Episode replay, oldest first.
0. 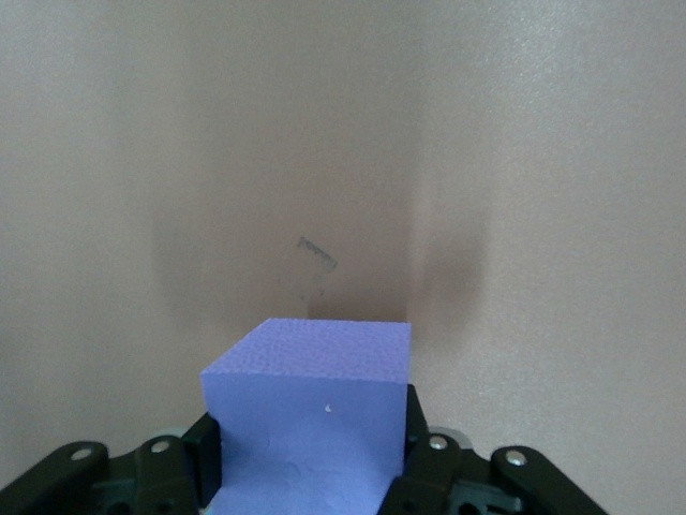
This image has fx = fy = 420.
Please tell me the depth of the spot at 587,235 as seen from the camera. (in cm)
16
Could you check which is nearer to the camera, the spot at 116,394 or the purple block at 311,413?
purple block at 311,413
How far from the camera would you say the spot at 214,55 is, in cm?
18
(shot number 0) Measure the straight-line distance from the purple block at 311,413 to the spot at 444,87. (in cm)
13
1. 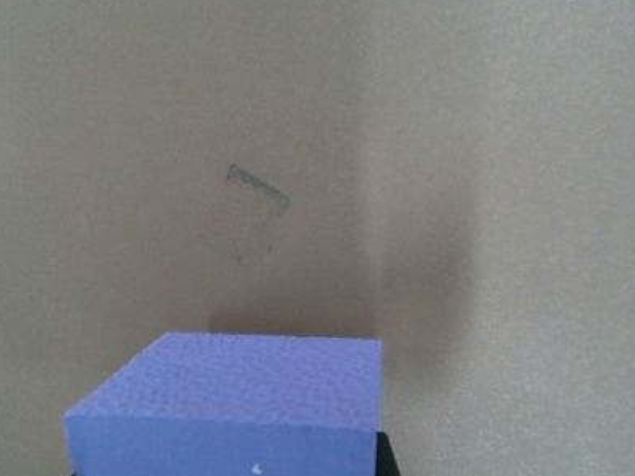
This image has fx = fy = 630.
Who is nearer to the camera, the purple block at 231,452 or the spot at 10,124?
purple block at 231,452
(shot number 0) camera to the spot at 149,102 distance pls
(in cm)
19
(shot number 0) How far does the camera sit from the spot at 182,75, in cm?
19
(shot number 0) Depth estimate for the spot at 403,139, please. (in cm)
17
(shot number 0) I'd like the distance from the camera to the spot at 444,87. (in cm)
17
